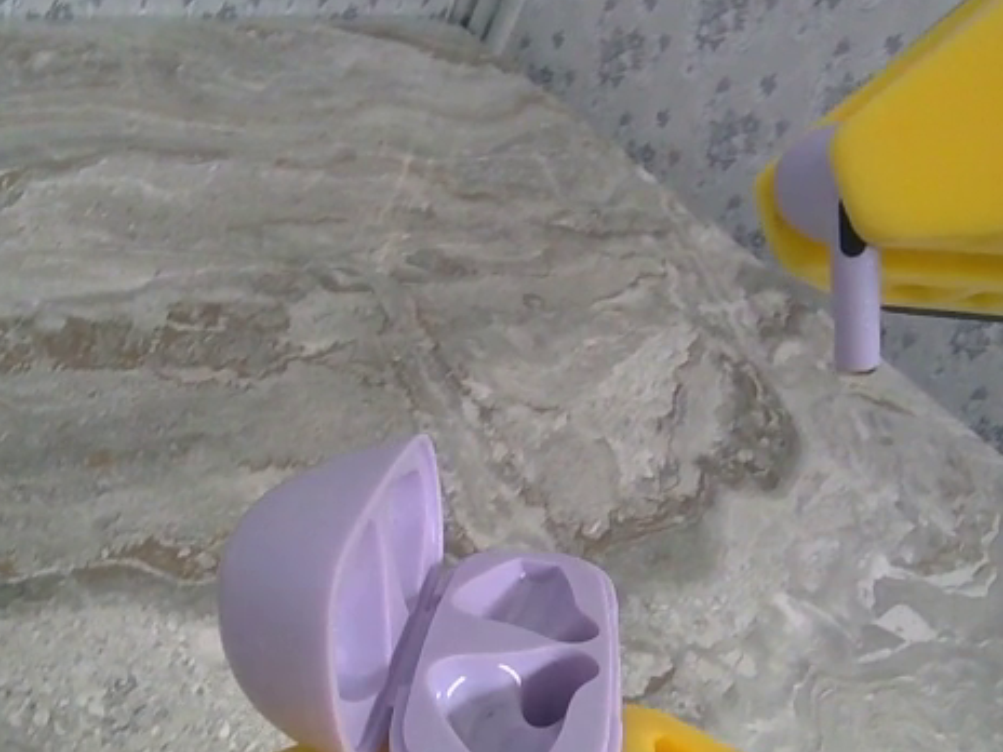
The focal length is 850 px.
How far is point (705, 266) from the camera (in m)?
0.55
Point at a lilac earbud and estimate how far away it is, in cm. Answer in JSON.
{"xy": [805, 180], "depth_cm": 11.2}
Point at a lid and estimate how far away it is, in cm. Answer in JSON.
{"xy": [329, 562], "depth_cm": 6.8}
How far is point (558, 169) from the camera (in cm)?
56.4
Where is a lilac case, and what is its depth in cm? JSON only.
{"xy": [478, 666], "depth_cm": 8.1}
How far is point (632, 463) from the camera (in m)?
0.38
